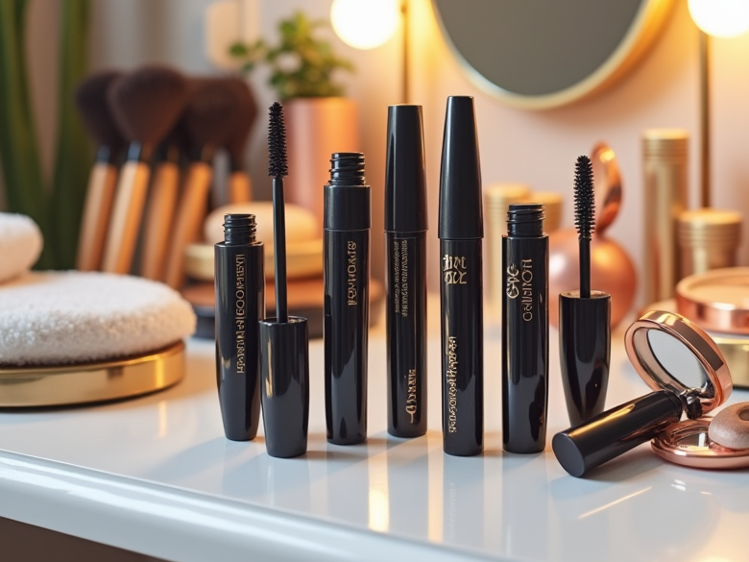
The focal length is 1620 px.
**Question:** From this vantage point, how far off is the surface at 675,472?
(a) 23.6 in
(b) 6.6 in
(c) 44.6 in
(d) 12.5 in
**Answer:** a

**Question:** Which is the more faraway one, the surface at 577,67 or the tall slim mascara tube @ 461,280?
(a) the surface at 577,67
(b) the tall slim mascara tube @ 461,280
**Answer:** a

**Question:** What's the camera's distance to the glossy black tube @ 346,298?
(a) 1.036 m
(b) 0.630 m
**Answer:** b

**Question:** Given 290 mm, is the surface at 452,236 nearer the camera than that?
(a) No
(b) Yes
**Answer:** a

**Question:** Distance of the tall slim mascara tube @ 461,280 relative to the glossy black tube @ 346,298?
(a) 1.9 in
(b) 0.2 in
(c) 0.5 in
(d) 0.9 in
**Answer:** a

